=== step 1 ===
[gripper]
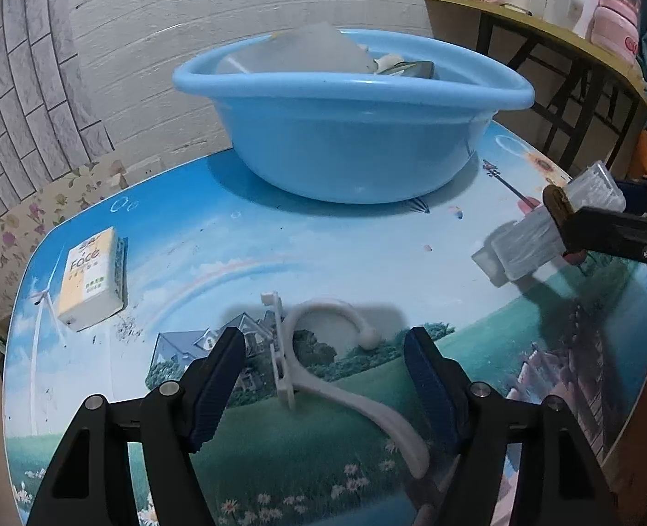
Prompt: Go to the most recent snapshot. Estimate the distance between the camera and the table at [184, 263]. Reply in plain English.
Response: Maybe 159 mm.

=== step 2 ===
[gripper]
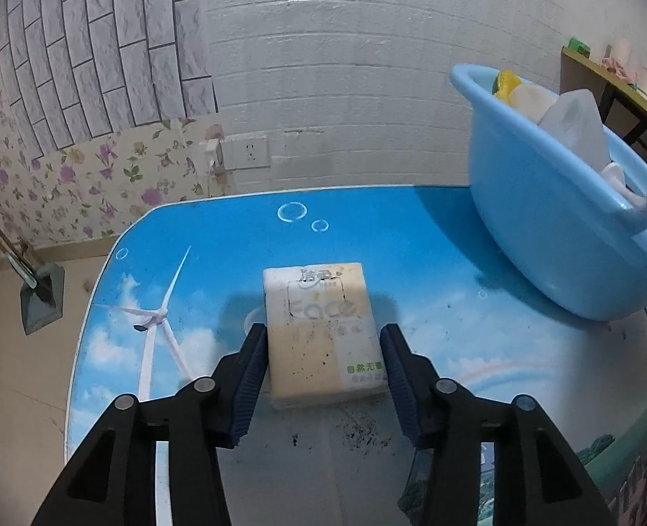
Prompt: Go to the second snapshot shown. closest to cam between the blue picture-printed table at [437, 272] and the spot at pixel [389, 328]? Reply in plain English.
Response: The nearer one is the spot at pixel [389, 328].

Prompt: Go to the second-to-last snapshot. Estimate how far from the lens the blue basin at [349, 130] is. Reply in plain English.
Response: Depth: 115 mm.

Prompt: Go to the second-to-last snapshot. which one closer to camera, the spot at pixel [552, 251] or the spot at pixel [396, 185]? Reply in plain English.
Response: The spot at pixel [552, 251], it seems.

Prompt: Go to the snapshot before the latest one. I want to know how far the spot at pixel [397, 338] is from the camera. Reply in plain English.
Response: 126 mm or so.

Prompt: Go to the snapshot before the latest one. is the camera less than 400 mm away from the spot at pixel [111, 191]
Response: No

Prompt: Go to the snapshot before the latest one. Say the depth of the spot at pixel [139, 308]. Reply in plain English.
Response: The spot at pixel [139, 308] sits about 140 mm away.

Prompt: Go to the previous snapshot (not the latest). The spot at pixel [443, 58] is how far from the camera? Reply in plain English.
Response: The spot at pixel [443, 58] sits about 205 mm away.

